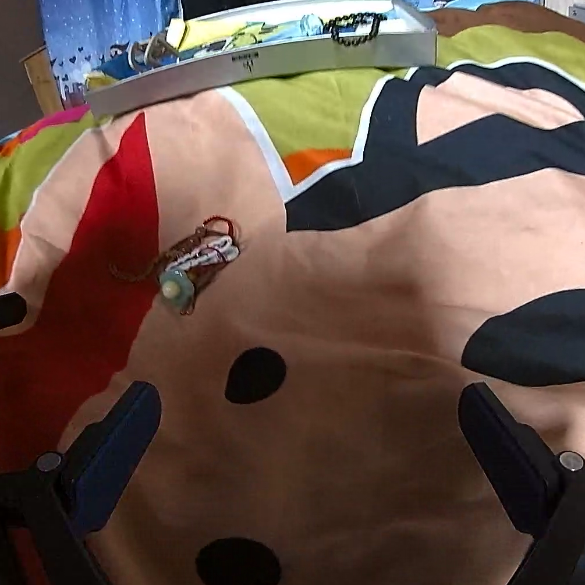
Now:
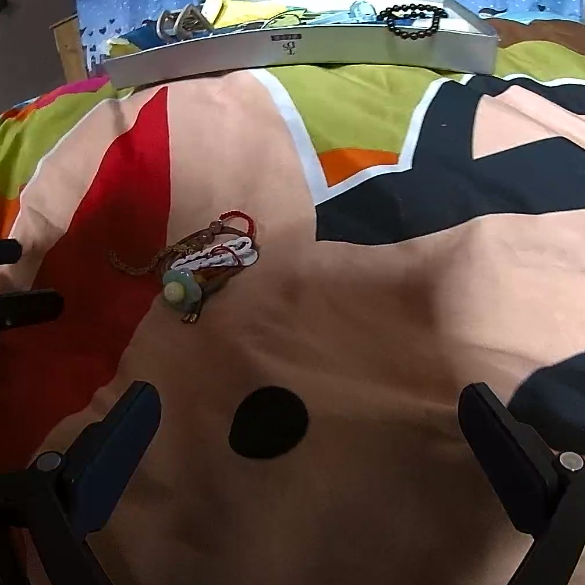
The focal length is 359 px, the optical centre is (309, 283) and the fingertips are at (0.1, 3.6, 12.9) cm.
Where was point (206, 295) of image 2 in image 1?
[198, 289]
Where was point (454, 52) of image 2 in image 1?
[396, 50]
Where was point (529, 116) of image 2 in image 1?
[468, 99]
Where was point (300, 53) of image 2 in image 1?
[259, 69]
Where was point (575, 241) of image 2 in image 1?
[516, 203]
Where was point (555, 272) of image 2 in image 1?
[499, 232]
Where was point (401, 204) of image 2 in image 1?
[357, 191]
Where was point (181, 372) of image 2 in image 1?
[183, 353]
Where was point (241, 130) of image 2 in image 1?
[214, 144]
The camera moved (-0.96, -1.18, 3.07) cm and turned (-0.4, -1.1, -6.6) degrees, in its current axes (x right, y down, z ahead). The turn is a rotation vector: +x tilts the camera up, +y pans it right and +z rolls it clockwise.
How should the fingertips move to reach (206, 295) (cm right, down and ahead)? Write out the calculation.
Same point in image 1: (198, 289)
Lens distortion: small
With the camera's turn undone = (198, 289) rotated by (0.4, 1.1, 6.6) degrees = (206, 274)
Disparity in y = 274 − 295 = -21 px
Pixels from centre = 274 − 283 = -9 px
Depth = (focal length × move down − pixels from centre × move ahead) ÷ disparity = (359 × (-1.18) − (-9) × 3.07) ÷ (-21) = (-423.62 − (-27.63)) ÷ (-21) = -395.99 ÷ (-21) = 18.9 cm
Right of the camera ≈ -5.6 cm
Down from the camera ≈ 0.6 cm
Offset = (right, down, depth) − fingertips = (-5.6, 0.6, 18.9) − (0.1, 3.6, 12.9) = (-5.7, -3.0, 6.0) cm
Is that point where the fingertips would close? no
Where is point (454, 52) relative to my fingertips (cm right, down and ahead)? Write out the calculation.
Same point in image 1: (396, 50)
Lens distortion: too large to triangulate
Estimated depth ≈ 21.1 cm
Right of the camera ≈ 10.8 cm
Down from the camera ≈ -17.3 cm
Offset = (right, down, depth) − fingertips = (10.8, -17.3, 21.1) − (0.1, 3.6, 12.9) = (10.7, -20.9, 8.2) cm
Is that point where the fingertips would close? no
